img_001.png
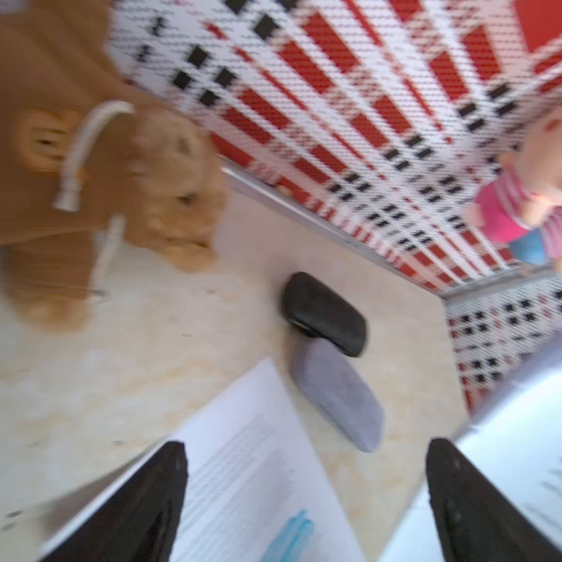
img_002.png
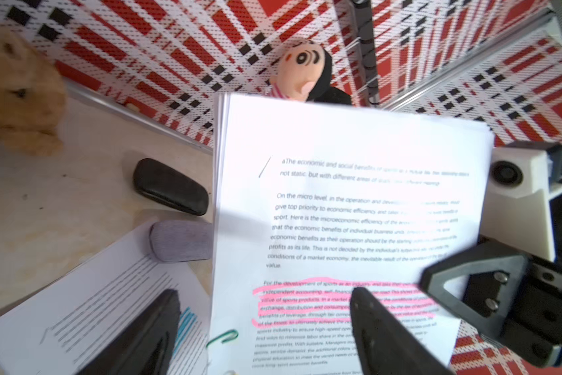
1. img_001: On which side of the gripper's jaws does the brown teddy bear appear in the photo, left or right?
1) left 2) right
1)
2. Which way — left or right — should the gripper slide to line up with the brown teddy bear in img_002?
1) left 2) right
1)
